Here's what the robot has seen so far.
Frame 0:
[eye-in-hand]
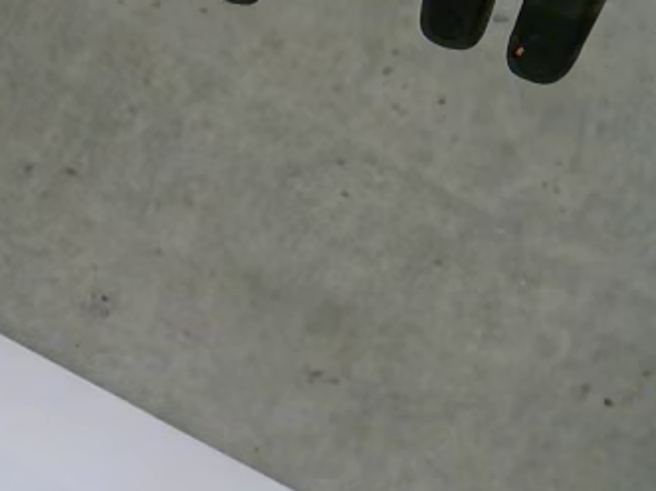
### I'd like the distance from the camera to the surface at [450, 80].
66.2 cm

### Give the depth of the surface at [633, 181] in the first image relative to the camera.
68.0 cm

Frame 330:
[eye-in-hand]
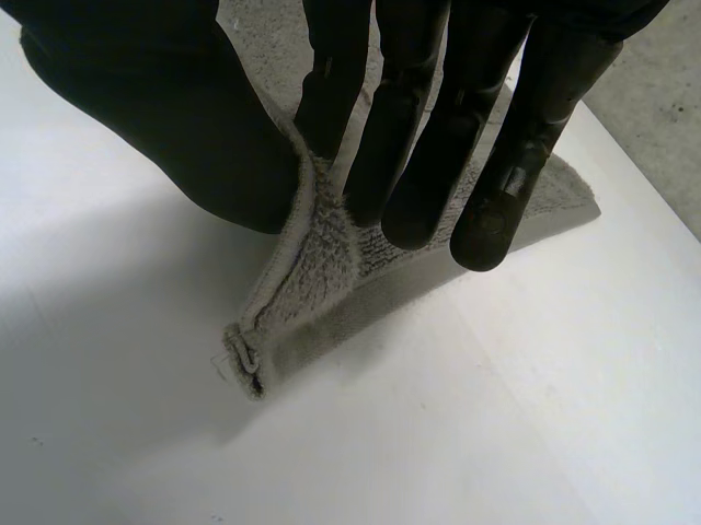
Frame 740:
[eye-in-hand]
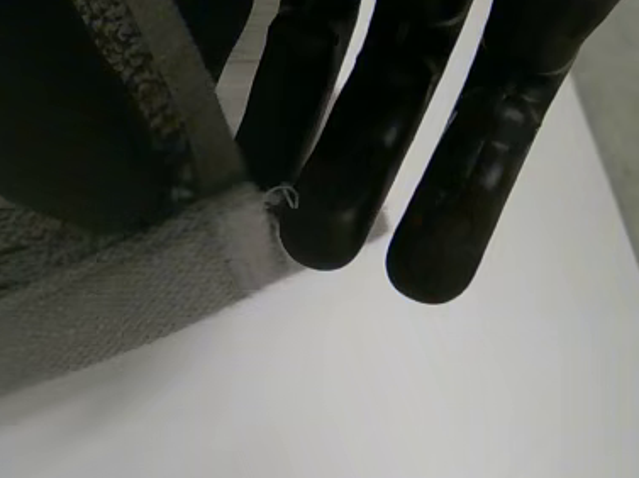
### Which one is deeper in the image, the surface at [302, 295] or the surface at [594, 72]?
the surface at [594, 72]

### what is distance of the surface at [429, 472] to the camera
36.8 cm

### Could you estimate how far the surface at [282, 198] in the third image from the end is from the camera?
67.9 cm

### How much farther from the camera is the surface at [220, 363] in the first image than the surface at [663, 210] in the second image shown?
14.2 cm

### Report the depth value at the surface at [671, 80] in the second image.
55.4 cm

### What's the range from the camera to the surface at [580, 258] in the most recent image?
61.5 cm

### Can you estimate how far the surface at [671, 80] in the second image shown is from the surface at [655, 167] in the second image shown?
11.2 cm

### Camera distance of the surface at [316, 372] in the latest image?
31.5 cm

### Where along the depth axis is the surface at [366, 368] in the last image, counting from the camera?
34.4 cm

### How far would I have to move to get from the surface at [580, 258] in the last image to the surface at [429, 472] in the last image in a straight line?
31.6 cm

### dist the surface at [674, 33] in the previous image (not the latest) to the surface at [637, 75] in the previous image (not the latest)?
5.6 cm

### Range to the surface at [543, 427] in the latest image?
47.9 cm

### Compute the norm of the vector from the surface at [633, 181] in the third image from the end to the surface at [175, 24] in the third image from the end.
40.1 cm

